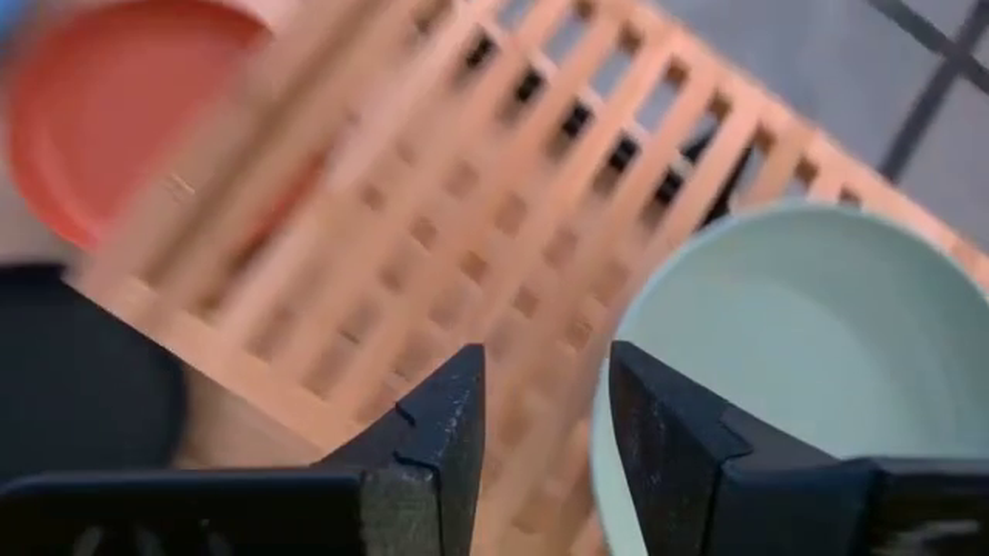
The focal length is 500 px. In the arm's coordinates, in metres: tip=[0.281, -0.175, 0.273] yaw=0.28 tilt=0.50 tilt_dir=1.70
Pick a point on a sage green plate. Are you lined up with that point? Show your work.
Sage green plate: at (808, 309)
Where the gripper would land: (506, 355)
Error right in the image: about 0.141 m
Error up in the image: about 0.021 m
Image right, in the arm's axes = (cos(yaw), sin(yaw)) = (cos(0.28), sin(0.28)) = (0.961, 0.276)
Image up, in the arm's axes = (-sin(yaw), cos(yaw)) = (-0.276, 0.961)
Move = error right * image right + error up * image up = 0.141 * (0.961, 0.276) + 0.021 * (-0.276, 0.961) = (0.130, 0.059) m
Target = tip + move = (0.281, -0.175) + (0.130, 0.059) = (0.411, -0.116) m
Distance to move = sqrt(0.130^2 + 0.059^2) = 0.143 m
Lined up (within 0.02 m)? 0.143 >= 0.02, so no
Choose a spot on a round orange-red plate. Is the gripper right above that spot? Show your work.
Round orange-red plate: at (118, 76)
Where the gripper would land: (506, 355)
Error right in the image: about -0.271 m
Error up in the image: about 0.195 m
Image right, in the arm's axes = (cos(yaw), sin(yaw)) = (cos(0.28), sin(0.28)) = (0.961, 0.276)
Image up, in the arm's axes = (-sin(yaw), cos(yaw)) = (-0.276, 0.961)
Move = error right * image right + error up * image up = -0.271 * (0.961, 0.276) + 0.195 * (-0.276, 0.961) = (-0.314, 0.113) m
Target = tip + move = (0.281, -0.175) + (-0.314, 0.113) = (-0.033, -0.062) m
Distance to move = sqrt((-0.314)^2 + 0.113^2) = 0.334 m
Lined up (within 0.02 m)? 0.334 >= 0.02, so no
